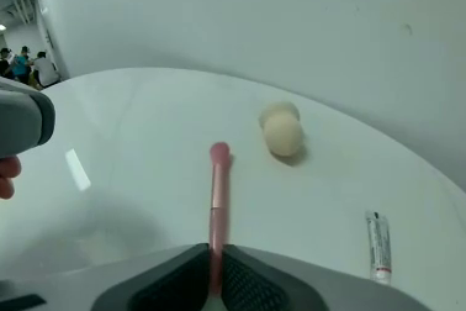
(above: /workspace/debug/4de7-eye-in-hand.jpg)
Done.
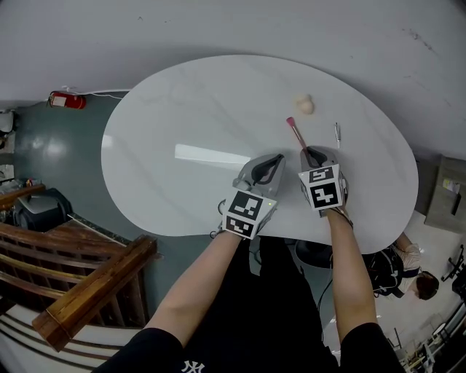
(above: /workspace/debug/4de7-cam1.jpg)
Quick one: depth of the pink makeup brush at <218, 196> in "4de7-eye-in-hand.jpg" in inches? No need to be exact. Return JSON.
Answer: {"value_in": 6}
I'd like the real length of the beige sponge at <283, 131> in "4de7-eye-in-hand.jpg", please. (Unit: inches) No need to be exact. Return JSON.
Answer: {"value_in": 2}
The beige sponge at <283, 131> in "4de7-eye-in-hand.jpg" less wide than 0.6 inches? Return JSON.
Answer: {"value": false}
